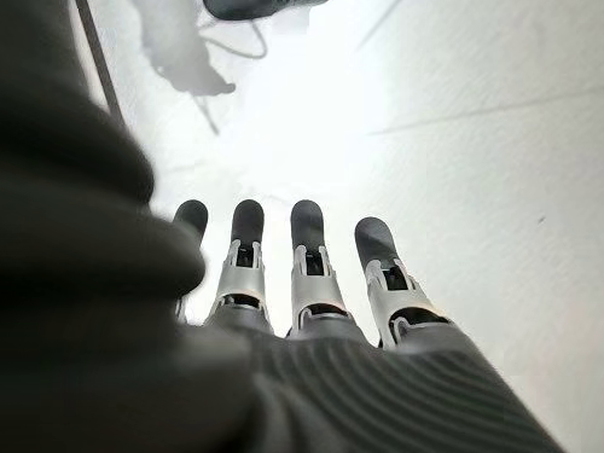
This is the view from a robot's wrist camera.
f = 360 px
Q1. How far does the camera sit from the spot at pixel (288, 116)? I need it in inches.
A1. 20.9 in

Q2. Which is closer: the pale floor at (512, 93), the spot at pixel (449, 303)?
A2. the pale floor at (512, 93)

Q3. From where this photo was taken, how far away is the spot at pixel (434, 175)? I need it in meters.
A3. 0.601 m

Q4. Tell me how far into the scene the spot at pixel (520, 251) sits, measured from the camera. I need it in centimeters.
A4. 67.1 cm

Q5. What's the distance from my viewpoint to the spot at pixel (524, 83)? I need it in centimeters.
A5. 57.1 cm

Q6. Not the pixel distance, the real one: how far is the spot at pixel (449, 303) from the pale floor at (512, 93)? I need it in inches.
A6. 13.8 in

